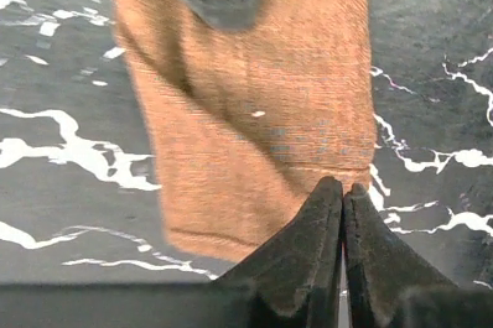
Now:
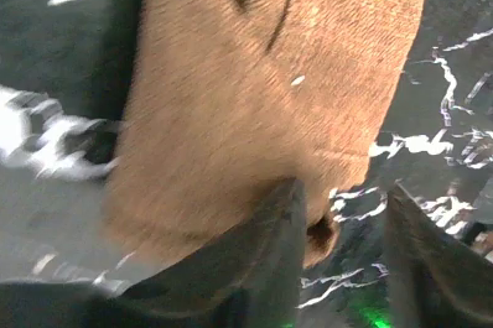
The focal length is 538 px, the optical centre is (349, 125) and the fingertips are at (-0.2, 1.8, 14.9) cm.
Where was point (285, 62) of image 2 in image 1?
[238, 103]
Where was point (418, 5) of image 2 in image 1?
[348, 36]
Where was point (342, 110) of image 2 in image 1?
[323, 132]
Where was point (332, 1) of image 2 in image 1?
[262, 54]
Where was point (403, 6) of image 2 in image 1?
[334, 41]
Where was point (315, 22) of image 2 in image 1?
[247, 72]
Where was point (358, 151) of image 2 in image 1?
[355, 167]
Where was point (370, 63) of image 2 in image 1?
[316, 91]
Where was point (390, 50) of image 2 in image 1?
[334, 77]
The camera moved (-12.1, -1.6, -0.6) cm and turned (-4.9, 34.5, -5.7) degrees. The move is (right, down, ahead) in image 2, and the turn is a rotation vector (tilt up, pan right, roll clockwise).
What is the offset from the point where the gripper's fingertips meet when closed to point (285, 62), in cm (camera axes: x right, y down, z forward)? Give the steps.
Same point in image 1: (238, 103)
Lens distortion: small
Without the rotation = (238, 103) rotated by (4.9, -34.5, 5.7) degrees = (-207, -1)
Disparity in x = -207 - 285 = -492 px
Pixels from centre = -207 - 349 = -556 px
Depth = (focal length · move right - pixels from centre · move ahead) / disparity = (538 · (-12.1) - (-556) · (-0.6)) / (-492) = (-6509.8 - 333.6) / (-492) = -6843.4 / (-492) = 13.9 cm
Right of the camera = (x - centre x) · depth / focal length = (285 - 349) · 13.9 / 538 = -1.7 cm
Down from the camera = (y - centre y) · depth / focal length = (62 - 125) · 13.9 / 538 = -1.6 cm
Offset = (right, down, depth) - fingertips = (-1.7, -1.6, 13.9) - (-0.2, 1.8, 14.9) = (-1.5, -3.4, -1.0) cm
Would closing now pinch that exact spot? no
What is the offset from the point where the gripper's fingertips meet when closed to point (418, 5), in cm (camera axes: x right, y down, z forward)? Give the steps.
Same point in image 1: (348, 36)
Lens distortion: small
Without the rotation = (348, 36) rotated by (4.9, -34.5, 5.7) degrees = (-11, -56)
Disparity in x = -11 - 418 = -429 px
Pixels from centre = -11 - 349 = -360 px
Depth = (focal length · move right - pixels from centre · move ahead) / disparity = (538 · (-12.1) - (-360) · (-0.6)) / (-429) = (-6509.8 - 216) / (-429) = -6725.8 / (-429) = 15.7 cm
Right of the camera = (x - centre x) · depth / focal length = (418 - 349) · 15.7 / 538 = 2.0 cm
Down from the camera = (y - centre y) · depth / focal length = (5 - 125) · 15.7 / 538 = -3.5 cm
Offset = (right, down, depth) - fingertips = (2.0, -3.5, 15.7) - (-0.2, 1.8, 14.9) = (2.2, -5.3, 0.8) cm
Would closing now pinch that exact spot? no
